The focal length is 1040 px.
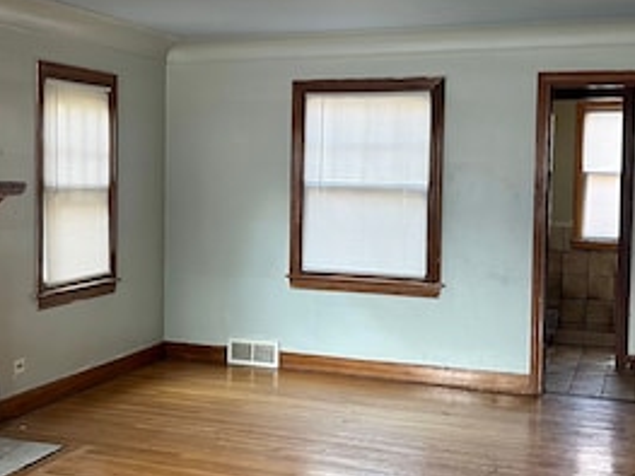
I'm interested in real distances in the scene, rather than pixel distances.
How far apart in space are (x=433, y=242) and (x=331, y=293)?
32.2 inches

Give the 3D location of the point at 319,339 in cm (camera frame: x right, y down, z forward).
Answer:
(0, 74, 769)

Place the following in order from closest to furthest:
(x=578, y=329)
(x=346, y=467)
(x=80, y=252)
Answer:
1. (x=346, y=467)
2. (x=80, y=252)
3. (x=578, y=329)

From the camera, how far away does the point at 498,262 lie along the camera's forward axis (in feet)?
24.1

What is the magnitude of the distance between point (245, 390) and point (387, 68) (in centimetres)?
245

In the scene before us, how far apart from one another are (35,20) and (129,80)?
1407 millimetres

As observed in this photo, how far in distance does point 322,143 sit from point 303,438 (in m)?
2.56

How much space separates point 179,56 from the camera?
25.5 feet

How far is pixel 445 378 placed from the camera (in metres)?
7.45

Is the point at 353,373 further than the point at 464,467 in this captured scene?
Yes

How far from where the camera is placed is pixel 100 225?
698 centimetres

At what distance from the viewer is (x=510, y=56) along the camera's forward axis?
23.7 ft

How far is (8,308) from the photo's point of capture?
5.92m

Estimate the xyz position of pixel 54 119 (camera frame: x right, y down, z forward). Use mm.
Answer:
(-1649, -744, 6350)

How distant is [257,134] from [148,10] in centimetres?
175

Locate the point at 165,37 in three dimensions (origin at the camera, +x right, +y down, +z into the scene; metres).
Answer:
(-1.09, -1.44, 7.38)

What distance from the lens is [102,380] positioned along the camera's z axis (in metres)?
7.00

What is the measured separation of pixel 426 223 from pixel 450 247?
0.77 feet

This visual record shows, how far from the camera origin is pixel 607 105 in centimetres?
939

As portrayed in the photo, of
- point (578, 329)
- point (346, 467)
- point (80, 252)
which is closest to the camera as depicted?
point (346, 467)

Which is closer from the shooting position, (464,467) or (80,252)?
(464,467)

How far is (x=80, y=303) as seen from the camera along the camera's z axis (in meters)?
6.74

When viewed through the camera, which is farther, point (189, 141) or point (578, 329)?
point (578, 329)
